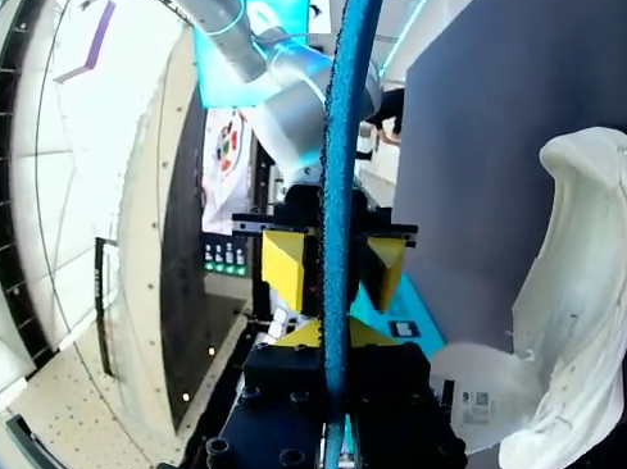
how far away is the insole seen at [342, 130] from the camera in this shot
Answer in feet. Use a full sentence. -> The estimated depth of the insole seen at [342, 130] from the camera is 0.2 ft.
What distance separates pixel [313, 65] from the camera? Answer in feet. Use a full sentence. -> The distance between the lens and pixel [313, 65] is 1.1 ft.
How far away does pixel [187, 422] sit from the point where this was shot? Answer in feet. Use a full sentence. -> Along the camera's viewing axis, pixel [187, 422] is 16.7 ft out.
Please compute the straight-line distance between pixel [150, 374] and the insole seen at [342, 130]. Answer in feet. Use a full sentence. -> Going straight from pixel [150, 374] to the insole seen at [342, 130] covers 21.8 ft.
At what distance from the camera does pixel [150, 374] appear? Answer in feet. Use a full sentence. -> From the lens, pixel [150, 374] is about 15.2 ft away.
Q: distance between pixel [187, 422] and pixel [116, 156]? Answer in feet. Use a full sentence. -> A string stretched from pixel [187, 422] to pixel [116, 156] would measure 20.7 ft.
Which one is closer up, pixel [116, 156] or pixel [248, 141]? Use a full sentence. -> Looking at pixel [116, 156] and pixel [248, 141], what sits nearer the lens is pixel [116, 156].
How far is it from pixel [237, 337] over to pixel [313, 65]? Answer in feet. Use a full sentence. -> The real-world distance between pixel [237, 337] and pixel [313, 65] is approximately 24.9 ft.
